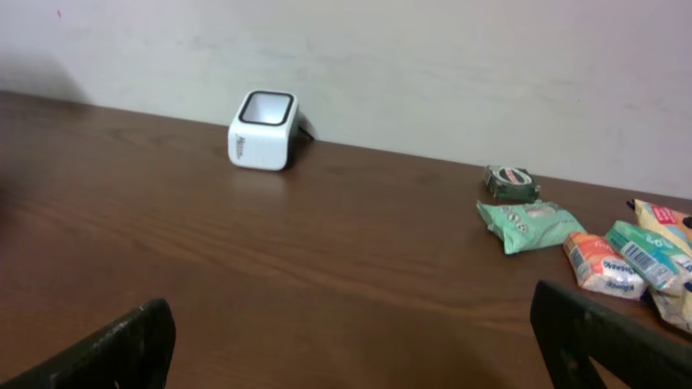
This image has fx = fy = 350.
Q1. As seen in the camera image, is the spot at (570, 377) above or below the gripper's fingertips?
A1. Below.

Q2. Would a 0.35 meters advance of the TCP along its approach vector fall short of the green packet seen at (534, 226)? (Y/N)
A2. N.

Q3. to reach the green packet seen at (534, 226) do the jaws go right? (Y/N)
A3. Y.

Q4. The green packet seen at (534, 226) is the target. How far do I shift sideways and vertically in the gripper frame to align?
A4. Right 0.214 meters / down 0.126 meters.

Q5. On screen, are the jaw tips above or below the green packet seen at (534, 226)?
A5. Below.

